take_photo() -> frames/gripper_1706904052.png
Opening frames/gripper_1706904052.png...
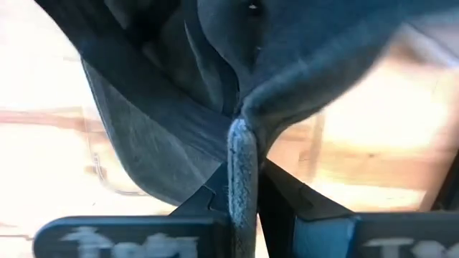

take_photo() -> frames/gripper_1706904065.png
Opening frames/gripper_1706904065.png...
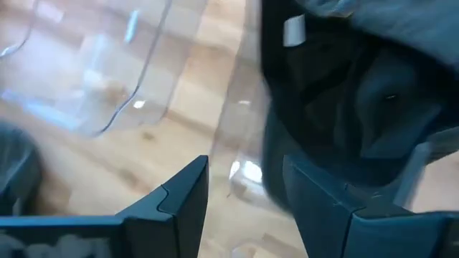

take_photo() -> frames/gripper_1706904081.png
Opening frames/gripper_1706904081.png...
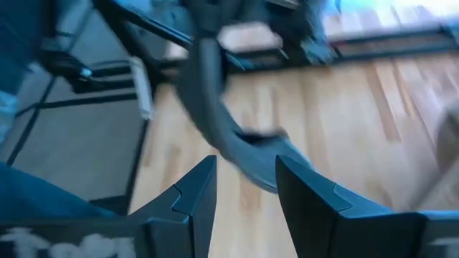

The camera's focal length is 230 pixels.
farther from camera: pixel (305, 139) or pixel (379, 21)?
Pixel (379, 21)
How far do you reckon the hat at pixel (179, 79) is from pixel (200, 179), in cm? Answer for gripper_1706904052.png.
8.7 centimeters
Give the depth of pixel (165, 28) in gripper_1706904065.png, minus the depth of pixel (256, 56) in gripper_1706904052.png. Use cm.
14.4 centimeters
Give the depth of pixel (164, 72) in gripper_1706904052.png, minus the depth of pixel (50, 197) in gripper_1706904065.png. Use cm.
-18.8 centimeters
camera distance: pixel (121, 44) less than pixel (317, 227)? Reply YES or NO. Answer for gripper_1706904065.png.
NO
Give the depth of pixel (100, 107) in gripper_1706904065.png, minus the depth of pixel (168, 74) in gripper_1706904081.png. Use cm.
-27.8 centimeters
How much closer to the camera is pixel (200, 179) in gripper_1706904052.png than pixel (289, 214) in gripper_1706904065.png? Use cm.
8.1 centimeters
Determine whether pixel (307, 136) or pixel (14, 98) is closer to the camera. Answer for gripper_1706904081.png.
Pixel (307, 136)
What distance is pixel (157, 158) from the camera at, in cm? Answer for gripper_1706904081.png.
53.0 centimeters
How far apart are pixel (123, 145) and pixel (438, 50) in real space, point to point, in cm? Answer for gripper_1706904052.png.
27.6 centimeters
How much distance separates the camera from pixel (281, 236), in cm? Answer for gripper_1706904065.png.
28.7 centimeters
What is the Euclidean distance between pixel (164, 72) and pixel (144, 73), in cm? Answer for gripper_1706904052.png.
1.6 centimeters
